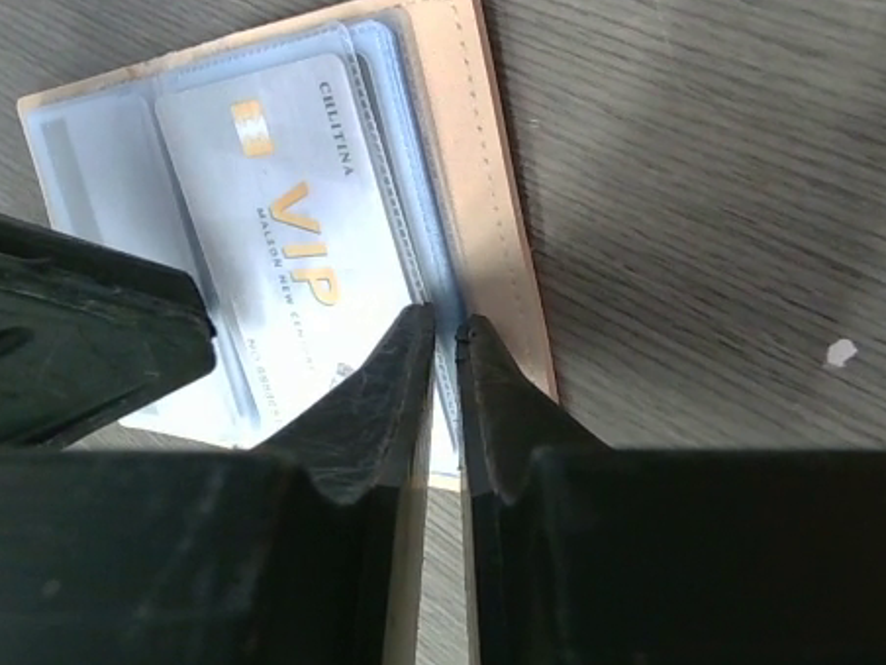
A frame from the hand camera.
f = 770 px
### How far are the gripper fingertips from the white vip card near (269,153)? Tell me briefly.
The white vip card near (269,153) is 5.1 centimetres away.

